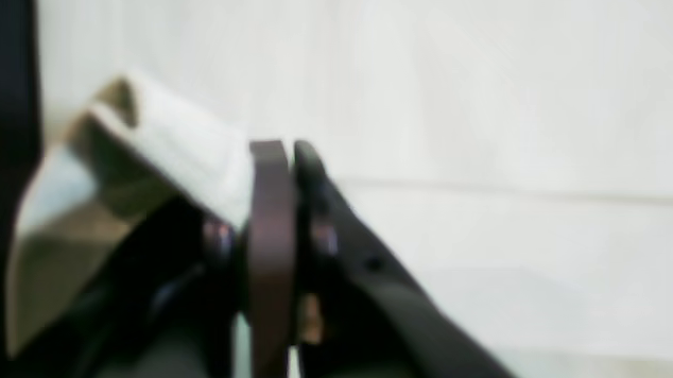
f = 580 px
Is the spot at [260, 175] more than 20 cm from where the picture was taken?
No.
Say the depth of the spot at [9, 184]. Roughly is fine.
The camera sees the spot at [9, 184] at a depth of 13 cm.
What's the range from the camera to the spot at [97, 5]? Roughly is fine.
The z-distance from the camera to the spot at [97, 5] is 14 cm.
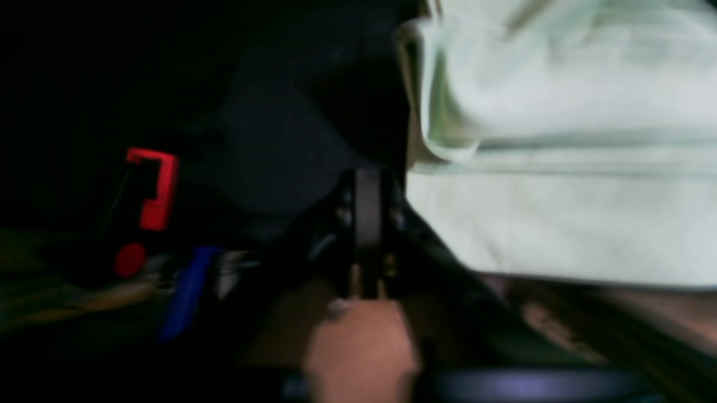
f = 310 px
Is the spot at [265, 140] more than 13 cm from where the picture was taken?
Yes.
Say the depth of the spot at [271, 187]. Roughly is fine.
The camera sees the spot at [271, 187] at a depth of 21 cm.
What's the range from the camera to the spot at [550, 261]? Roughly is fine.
The z-distance from the camera to the spot at [550, 261] is 18 cm.
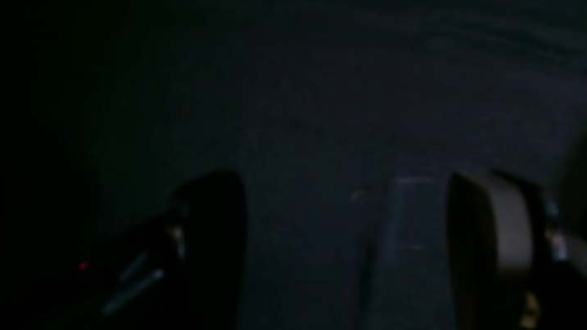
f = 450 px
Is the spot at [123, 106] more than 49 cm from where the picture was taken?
No.
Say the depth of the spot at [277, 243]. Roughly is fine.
The camera sees the spot at [277, 243] at a depth of 26 cm.
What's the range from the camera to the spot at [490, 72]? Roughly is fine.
The z-distance from the camera to the spot at [490, 72] is 25 cm.
